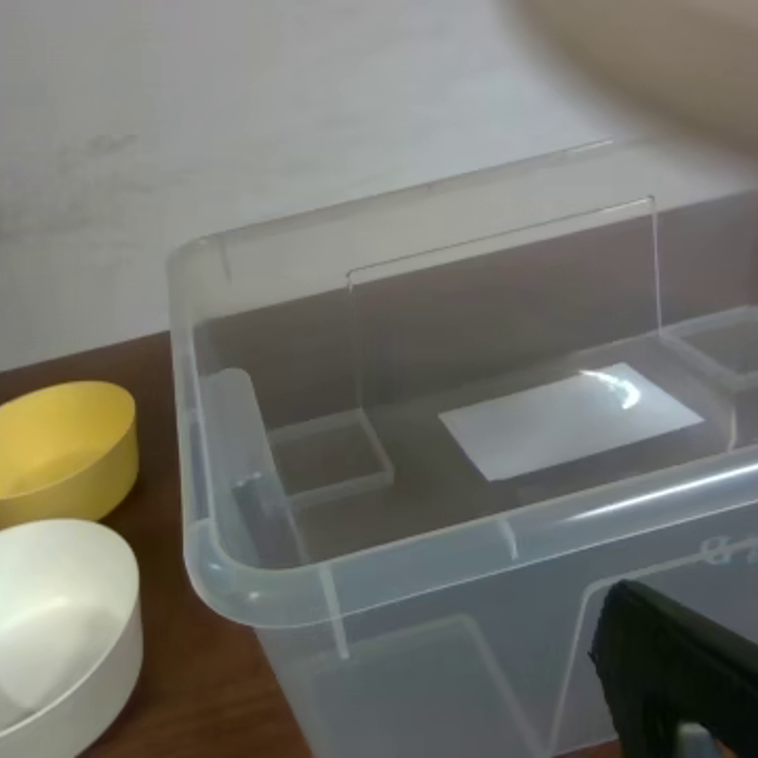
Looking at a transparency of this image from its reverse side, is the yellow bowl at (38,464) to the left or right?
right

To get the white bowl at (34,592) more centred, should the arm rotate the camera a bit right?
no

